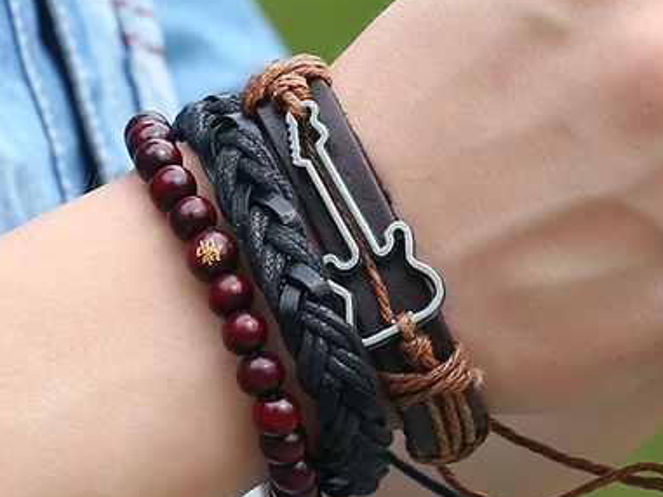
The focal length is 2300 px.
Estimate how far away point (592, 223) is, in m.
0.358
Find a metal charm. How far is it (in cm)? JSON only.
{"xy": [364, 230], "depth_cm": 35.3}
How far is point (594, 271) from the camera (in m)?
0.359
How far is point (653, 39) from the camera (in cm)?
34.6
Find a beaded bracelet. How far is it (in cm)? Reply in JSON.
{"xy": [237, 318], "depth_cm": 34.9}
